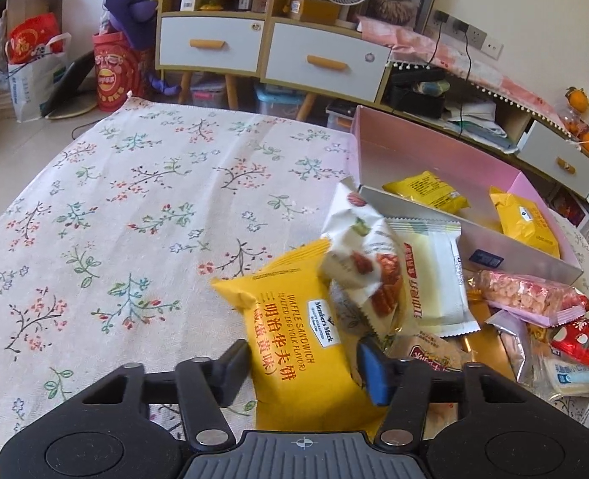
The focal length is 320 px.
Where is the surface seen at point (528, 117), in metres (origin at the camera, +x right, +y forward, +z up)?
(0.822, 0.833, 0.463)

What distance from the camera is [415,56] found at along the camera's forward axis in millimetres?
810

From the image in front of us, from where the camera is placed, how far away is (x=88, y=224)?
8.49 inches

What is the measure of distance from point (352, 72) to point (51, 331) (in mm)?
1001

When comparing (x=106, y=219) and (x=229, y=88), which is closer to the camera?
(x=106, y=219)

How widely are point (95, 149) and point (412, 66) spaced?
914mm

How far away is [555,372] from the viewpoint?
0.509 ft

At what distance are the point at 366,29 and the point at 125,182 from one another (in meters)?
0.897

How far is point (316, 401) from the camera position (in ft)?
0.351

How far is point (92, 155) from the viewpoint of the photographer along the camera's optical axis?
0.284 m

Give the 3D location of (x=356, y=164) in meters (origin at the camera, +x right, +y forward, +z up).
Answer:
(0.049, 0.247, 0.061)

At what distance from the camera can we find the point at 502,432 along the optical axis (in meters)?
0.049

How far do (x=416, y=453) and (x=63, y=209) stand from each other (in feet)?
0.967

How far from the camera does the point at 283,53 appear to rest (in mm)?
877

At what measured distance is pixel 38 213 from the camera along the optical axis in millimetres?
214

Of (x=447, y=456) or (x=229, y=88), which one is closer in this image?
(x=447, y=456)

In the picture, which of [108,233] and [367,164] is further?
[367,164]
